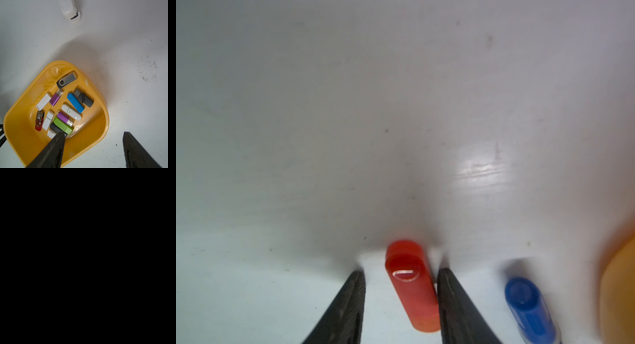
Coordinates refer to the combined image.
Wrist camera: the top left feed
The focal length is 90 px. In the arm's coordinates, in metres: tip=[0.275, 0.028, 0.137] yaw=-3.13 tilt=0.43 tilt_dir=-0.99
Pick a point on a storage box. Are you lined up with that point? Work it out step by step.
Storage box: at (19, 123)
Where the gripper would land: (105, 100)
Offset right in the image ≈ -0.229 m
Offset up in the image ≈ -0.068 m
Image right, in the arm's axes = (cos(yaw), sin(yaw)) = (cos(-3.13), sin(-3.13)) = (-1.000, -0.012)
Image up, in the arm's axes = (-sin(yaw), cos(yaw)) = (0.012, -1.000)
Move = offset right × image right + offset up × image up = -0.229 × (-1.000, -0.012) + (-0.068) × (0.012, -1.000) = (0.228, 0.071) m
Target = tip + move = (0.275, 0.028) + (0.228, 0.071) = (0.503, 0.099) m
Distance to move = √(0.228² + 0.071²) = 0.239 m
Lined up (within 0.02 m)? 0.239 ≥ 0.02, so no
